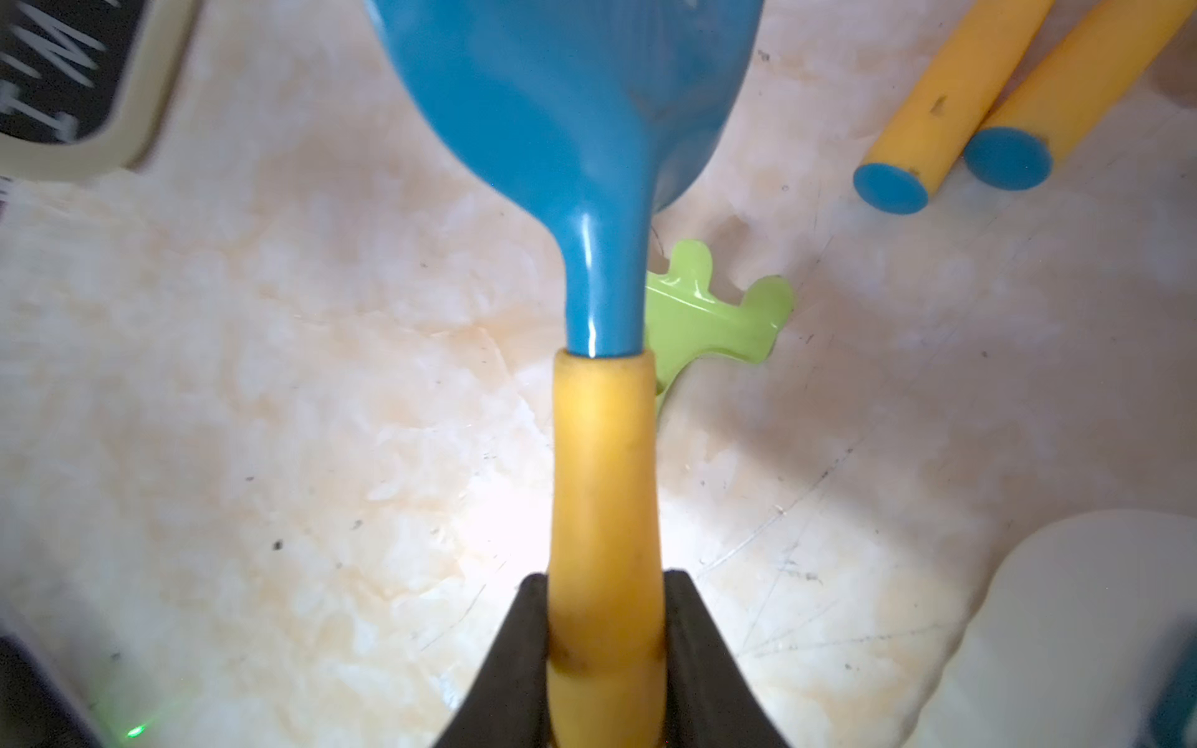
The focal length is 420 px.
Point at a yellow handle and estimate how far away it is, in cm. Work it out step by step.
Pixel: (608, 619)
Edges: (551, 549), (659, 549)
Apparent span = 659 − 551 = 108 px
Actual span ≈ 1.8 cm
Depth = focal length × actual span ÷ apparent span = 420 × 1.8 ÷ 108 = 7.0 cm
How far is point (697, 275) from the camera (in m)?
0.165
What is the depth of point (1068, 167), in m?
0.147
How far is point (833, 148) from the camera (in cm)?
16.4
